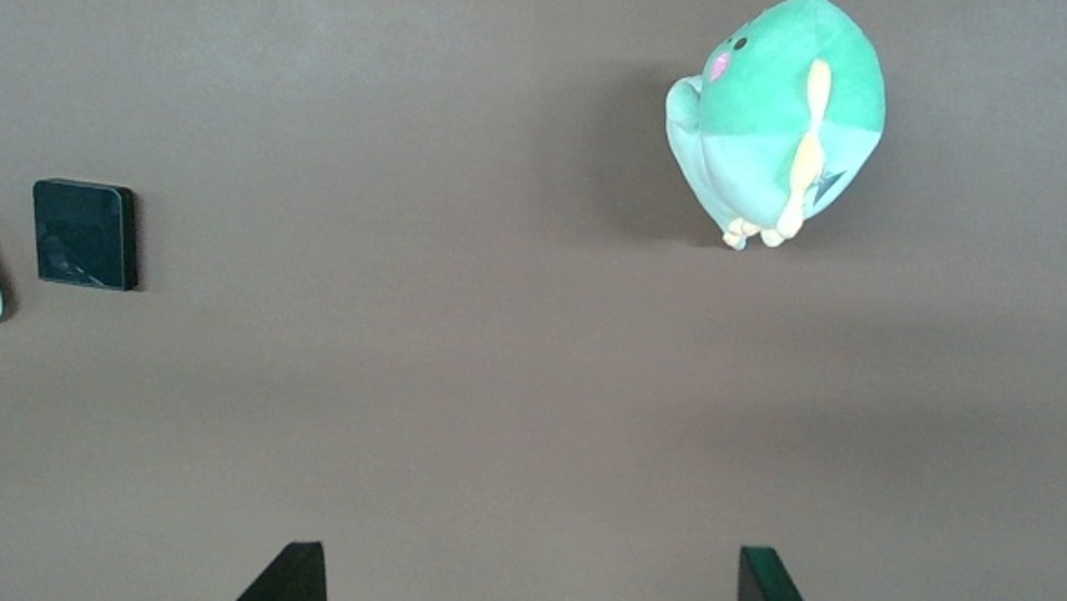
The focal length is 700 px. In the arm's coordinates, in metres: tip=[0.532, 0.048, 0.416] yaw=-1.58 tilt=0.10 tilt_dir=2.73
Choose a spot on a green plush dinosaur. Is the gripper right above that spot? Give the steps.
Green plush dinosaur: pixel (772, 131)
Going straight down, the gripper lands at: (585, 276)
Error right in the image: about 0.105 m
Error up in the image: about 0.106 m
Image right, in the arm's axes = (cos(yaw), sin(yaw)) = (cos(-1.58), sin(-1.58)) = (-0.009, -1.000)
Image up, in the arm's axes = (-sin(yaw), cos(yaw)) = (1.000, -0.009)
Move = error right * image right + error up * image up = 0.105 * (-0.009, -1.000) + 0.106 * (1.000, -0.009) = (0.105, -0.106) m
New position = tip + move = (0.532, 0.048) + (0.105, -0.106) = (0.637, -0.058) m
Length of the move = sqrt(0.105^2 + (-0.106)^2) = 0.149 m
Lined up (within 0.02 m)? 0.149 >= 0.02, so no
